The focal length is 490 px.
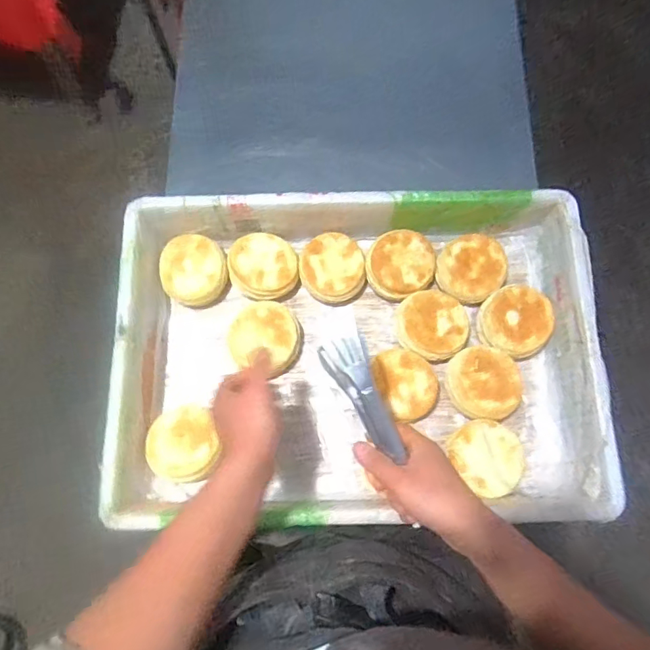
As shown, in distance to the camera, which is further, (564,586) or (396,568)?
(396,568)

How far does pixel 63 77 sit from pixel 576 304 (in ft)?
5.794

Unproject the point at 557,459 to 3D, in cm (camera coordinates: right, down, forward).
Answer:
(30.7, 17.8, 65.2)

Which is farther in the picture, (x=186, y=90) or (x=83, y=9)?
(x=83, y=9)

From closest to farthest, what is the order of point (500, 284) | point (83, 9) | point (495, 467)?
point (495, 467), point (500, 284), point (83, 9)

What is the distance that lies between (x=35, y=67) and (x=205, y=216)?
1394mm

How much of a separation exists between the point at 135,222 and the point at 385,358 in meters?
0.375

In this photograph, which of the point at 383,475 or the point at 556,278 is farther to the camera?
the point at 556,278

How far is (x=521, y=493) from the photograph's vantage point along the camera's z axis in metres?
0.630

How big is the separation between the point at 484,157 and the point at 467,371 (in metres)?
0.393

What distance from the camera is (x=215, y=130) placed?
85.2cm

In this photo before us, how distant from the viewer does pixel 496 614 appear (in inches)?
17.31

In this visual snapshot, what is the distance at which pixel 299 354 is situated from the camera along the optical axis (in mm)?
695

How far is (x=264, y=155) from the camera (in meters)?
0.874

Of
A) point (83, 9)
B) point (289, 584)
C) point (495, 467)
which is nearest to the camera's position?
point (289, 584)

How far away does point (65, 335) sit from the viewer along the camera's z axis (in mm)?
1858

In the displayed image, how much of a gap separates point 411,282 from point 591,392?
0.265 metres

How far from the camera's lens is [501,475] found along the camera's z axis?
2.057 ft

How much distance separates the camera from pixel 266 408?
0.492 m

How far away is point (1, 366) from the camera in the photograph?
1764 millimetres

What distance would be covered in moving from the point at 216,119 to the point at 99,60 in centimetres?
118.5

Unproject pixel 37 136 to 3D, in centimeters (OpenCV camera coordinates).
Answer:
(-99.3, -65.3, 170.4)

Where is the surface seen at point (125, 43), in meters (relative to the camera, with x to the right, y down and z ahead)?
(-0.703, -0.990, 1.734)
